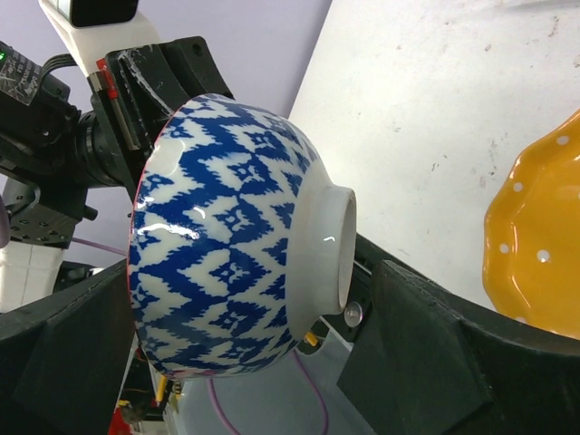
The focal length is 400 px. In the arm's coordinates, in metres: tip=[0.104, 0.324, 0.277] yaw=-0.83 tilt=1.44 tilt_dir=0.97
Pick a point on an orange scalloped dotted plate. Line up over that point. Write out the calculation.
Orange scalloped dotted plate: at (568, 222)
Going straight down, the gripper lands at: (557, 319)
Error right in the image: about 0.024 m
Error up in the image: about 0.061 m
Image right, in the arm's axes = (cos(yaw), sin(yaw)) = (cos(-0.83), sin(-0.83)) = (0.675, -0.738)
Image up, in the arm's axes = (-sin(yaw), cos(yaw)) = (0.738, 0.675)
Move = error right * image right + error up * image up = 0.024 * (0.675, -0.738) + 0.061 * (0.738, 0.675) = (0.061, 0.023) m
Goal = tip + move = (0.104, 0.324) + (0.061, 0.023) = (0.165, 0.347) m
Length of the move = sqrt(0.061^2 + 0.023^2) = 0.065 m
Lined up already (within 0.02 m)? 0.065 >= 0.02, so no
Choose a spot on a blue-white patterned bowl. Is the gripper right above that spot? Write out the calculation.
Blue-white patterned bowl: at (243, 236)
Going straight down, the gripper lands at: (557, 319)
Error right in the image: about 0.028 m (measured parallel to the ground, though from here the point appears left of the landing spot)
Error up in the image: about -0.003 m
Image right, in the arm's axes = (cos(yaw), sin(yaw)) = (cos(-0.83), sin(-0.83)) = (0.675, -0.738)
Image up, in the arm's axes = (-sin(yaw), cos(yaw)) = (0.738, 0.675)
Move = error right * image right + error up * image up = 0.028 * (0.675, -0.738) + (-0.003) * (0.738, 0.675) = (0.017, -0.023) m
Goal = tip + move = (0.104, 0.324) + (0.017, -0.023) = (0.121, 0.301) m
Length of the move = sqrt(0.017^2 + (-0.023)^2) = 0.029 m
Lined up (within 0.02 m)? 0.029 >= 0.02, so no
